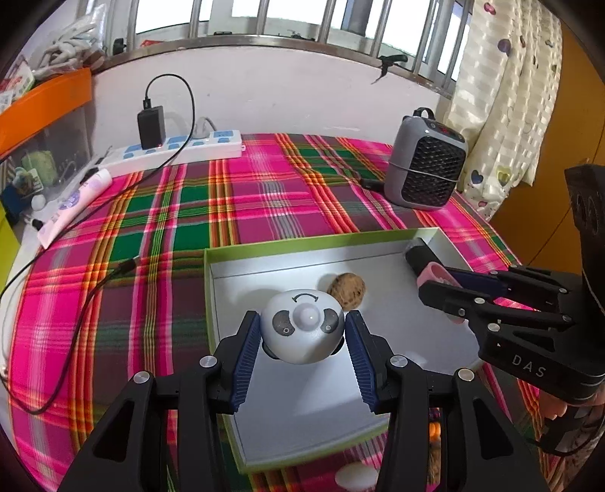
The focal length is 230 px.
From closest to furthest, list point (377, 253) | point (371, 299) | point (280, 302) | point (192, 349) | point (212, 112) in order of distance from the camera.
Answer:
point (280, 302), point (192, 349), point (371, 299), point (377, 253), point (212, 112)

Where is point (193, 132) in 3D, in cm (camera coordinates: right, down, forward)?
(-18.4, -21.1, 32.1)

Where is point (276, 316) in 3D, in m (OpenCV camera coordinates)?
(-0.013, 0.029, 0.114)

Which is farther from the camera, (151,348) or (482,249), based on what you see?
(482,249)

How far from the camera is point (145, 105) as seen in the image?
246 millimetres

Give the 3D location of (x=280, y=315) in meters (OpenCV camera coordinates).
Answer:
(-0.011, 0.029, 0.113)

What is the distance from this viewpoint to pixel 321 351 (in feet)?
0.366

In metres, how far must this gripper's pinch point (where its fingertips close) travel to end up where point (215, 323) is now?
0.061

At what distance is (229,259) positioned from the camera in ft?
0.565

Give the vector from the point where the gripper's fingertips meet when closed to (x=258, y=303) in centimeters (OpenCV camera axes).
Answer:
(-3.4, 0.1, 4.5)

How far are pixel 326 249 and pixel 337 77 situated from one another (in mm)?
460

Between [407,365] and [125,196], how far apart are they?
1.133ft

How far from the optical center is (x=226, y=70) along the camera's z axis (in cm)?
34.1

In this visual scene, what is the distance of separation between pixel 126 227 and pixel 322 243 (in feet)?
0.705

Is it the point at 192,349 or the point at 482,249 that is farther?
the point at 482,249

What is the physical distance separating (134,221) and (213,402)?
0.239 meters

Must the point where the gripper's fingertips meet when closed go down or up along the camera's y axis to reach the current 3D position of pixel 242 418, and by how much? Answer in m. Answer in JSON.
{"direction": "down", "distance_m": 0.065}

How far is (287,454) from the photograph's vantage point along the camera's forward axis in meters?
0.104

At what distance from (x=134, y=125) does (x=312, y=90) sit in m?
0.405

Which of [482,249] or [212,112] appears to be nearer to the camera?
[482,249]

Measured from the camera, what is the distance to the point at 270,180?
30.3cm

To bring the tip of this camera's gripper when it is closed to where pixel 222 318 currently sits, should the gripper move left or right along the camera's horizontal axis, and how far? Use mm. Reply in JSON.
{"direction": "left", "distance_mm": 59}

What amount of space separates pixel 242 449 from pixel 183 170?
0.342 metres

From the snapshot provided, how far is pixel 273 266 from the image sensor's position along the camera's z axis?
193mm

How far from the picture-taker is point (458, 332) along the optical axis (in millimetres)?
181

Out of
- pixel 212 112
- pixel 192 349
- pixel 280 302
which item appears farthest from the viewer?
pixel 212 112

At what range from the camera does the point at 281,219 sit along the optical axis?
247 mm
